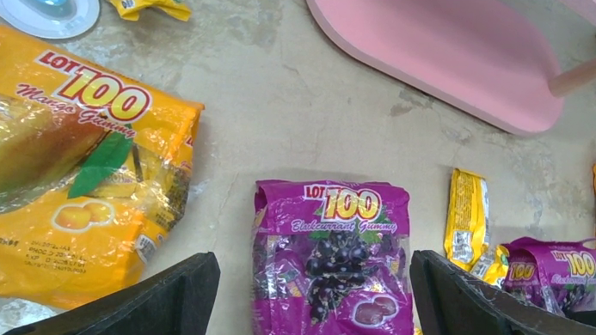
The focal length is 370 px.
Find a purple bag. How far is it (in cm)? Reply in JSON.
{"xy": [558, 270], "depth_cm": 40.0}
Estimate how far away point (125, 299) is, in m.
0.092
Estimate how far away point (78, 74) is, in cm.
23.7
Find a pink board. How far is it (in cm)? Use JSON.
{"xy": [439, 36], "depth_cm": 43.9}
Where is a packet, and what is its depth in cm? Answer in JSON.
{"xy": [79, 137], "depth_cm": 23.7}
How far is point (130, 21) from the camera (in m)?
0.322
